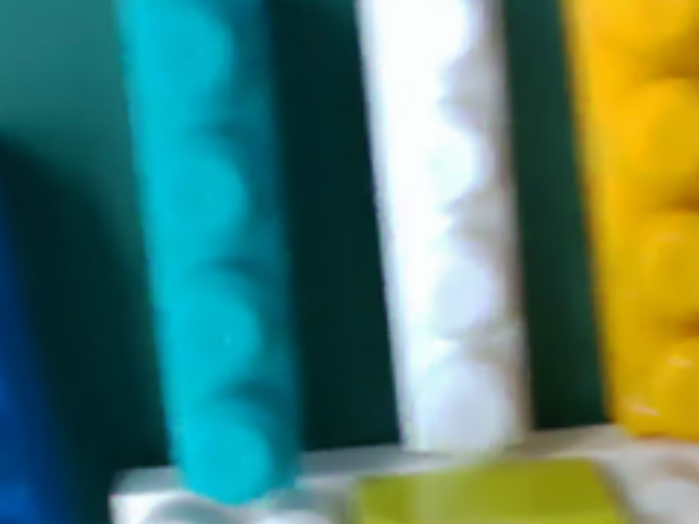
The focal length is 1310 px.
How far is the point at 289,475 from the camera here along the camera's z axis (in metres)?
0.32

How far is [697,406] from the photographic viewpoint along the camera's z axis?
338 mm

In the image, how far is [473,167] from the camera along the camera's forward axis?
0.32 meters

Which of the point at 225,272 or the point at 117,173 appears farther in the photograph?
the point at 117,173

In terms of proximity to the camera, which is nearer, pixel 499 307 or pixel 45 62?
pixel 499 307

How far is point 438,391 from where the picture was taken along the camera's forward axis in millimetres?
335

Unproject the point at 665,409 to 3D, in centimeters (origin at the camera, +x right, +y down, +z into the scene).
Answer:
(8.0, 3.8, 34.0)

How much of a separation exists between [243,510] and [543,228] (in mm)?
112

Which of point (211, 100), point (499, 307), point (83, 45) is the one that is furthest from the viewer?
point (83, 45)

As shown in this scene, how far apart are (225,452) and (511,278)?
0.276ft

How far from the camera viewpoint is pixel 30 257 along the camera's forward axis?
1.189 ft

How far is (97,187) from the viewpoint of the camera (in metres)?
0.36

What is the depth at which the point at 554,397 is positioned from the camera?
0.37 m

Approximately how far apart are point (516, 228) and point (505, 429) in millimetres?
60

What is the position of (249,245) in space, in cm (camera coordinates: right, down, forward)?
(-2.4, -0.4, 31.3)

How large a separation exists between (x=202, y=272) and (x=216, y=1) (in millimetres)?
61

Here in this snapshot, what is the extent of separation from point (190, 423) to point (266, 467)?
22 millimetres

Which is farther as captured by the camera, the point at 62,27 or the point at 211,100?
the point at 62,27

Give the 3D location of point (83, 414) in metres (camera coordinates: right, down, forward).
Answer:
(-0.076, 0.044, 0.371)

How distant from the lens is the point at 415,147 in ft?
1.06

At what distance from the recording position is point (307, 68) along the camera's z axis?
35.5cm

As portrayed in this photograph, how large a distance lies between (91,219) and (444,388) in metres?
0.11

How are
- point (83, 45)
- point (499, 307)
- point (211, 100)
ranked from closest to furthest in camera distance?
point (211, 100) < point (499, 307) < point (83, 45)
